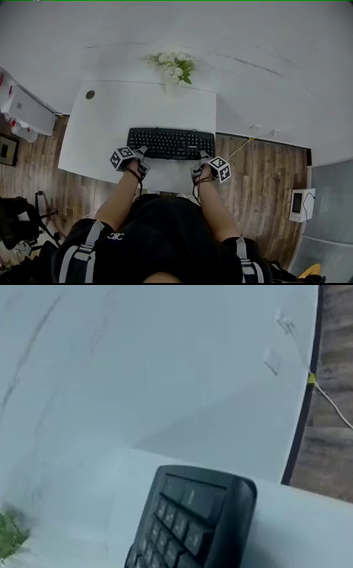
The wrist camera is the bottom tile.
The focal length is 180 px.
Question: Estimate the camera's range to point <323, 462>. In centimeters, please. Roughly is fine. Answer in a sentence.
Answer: From the viewpoint of this photo, point <323, 462> is 71 cm away.

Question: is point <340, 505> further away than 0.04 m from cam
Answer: yep

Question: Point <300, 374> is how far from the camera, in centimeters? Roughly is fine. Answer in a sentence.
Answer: From the lens, point <300, 374> is about 89 cm away.

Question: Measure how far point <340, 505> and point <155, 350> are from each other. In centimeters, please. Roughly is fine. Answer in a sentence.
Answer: distance from point <340, 505> to point <155, 350> is roughly 55 cm

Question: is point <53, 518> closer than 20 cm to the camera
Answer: nope

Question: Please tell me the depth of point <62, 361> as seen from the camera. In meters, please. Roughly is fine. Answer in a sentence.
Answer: From the lens, point <62, 361> is about 0.42 m away.

